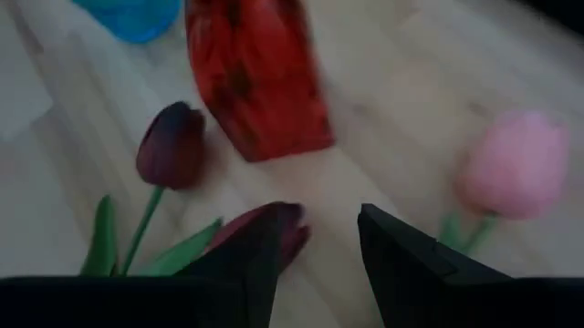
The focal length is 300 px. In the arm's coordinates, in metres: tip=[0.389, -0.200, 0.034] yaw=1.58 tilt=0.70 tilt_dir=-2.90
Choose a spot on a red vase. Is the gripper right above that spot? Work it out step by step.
Red vase: pixel (260, 82)
Going straight down, the gripper lands at: (332, 227)
Offset right in the picture ~ -0.021 m
Offset up in the picture ~ 0.047 m
Picture right, in the arm's axes = (cos(yaw), sin(yaw)) = (cos(1.58), sin(1.58)) = (-0.009, 1.000)
Picture up, in the arm's axes = (-sin(yaw), cos(yaw)) = (-1.000, -0.009)
Move = offset right * picture right + offset up * picture up = -0.021 * (-0.009, 1.000) + 0.047 * (-1.000, -0.009) = (-0.047, -0.021) m
New position = tip + move = (0.389, -0.200) + (-0.047, -0.021) = (0.342, -0.221) m
Distance to move = sqrt((-0.047)**2 + (-0.021)**2) = 0.051 m
Lined up (within 0.02 m)? 0.051 >= 0.02, so no
